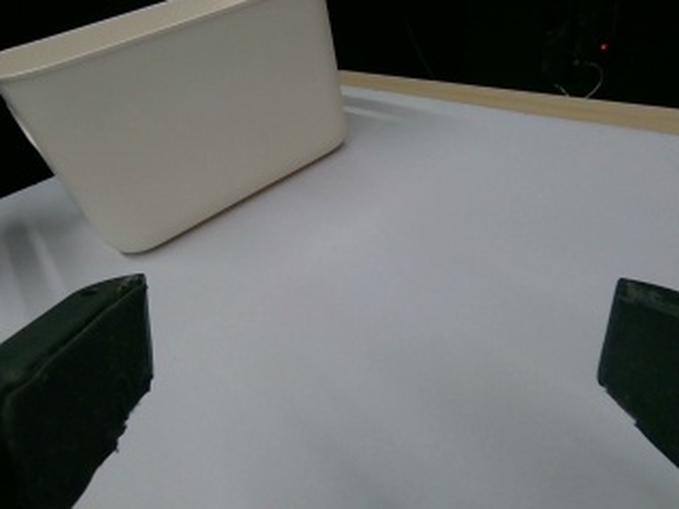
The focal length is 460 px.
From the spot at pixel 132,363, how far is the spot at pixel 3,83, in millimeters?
Just about 277 mm.

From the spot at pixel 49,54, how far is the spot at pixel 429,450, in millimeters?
Just about 447 mm.

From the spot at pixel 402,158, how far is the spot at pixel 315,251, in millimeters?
Just about 137 mm.

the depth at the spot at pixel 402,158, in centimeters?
The depth is 40.3 cm.

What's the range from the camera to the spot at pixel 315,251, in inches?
I'd say 12.6 in.

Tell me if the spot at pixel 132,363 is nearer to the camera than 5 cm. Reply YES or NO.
NO.

